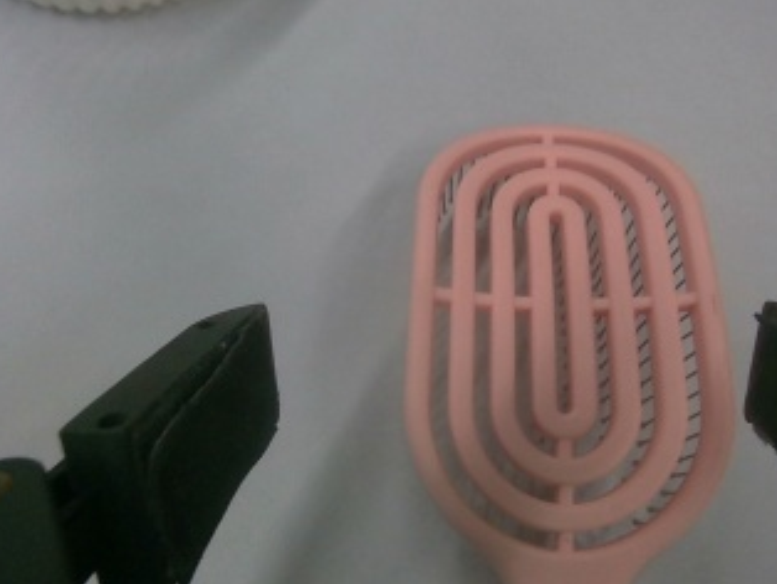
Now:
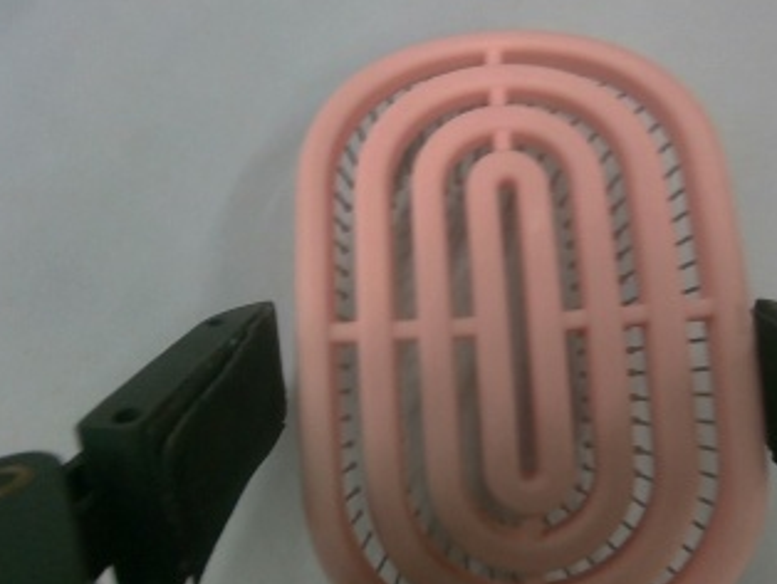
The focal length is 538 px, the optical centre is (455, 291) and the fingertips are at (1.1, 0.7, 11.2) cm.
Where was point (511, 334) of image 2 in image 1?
[555, 309]
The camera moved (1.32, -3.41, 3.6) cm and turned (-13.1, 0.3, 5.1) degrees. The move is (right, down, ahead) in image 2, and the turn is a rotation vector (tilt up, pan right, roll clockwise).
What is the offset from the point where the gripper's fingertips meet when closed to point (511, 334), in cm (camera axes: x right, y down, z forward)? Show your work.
Match in image 1: (555, 309)
Lens distortion: small
With the camera's turn undone = (555, 309) rotated by (13.1, -0.3, -5.1) degrees = (550, 176)
Parallax in y = 176 - 334 = -158 px
Pixels from centre = 176 - 291 = -115 px
Depth = (focal length * move down - pixels from centre * move ahead) / parallax = (538 * (-3.41) - (-115) * 3.6) / (-158) = (-1834.58 - (-414)) / (-158) = -1420.58 / (-158) = 9.0 cm
Right of the camera = (x - centre x) * depth / focal length = (511 - 455) * 9.0 / 538 = 0.9 cm
Down from the camera = (y - centre y) * depth / focal length = (334 - 291) * 9.0 / 538 = 0.7 cm
Offset = (right, down, depth) - fingertips = (0.9, 0.7, 9.0) - (1.1, 0.7, 11.2) = (-0.2, 0.0, -2.2) cm
Between the fingers? yes
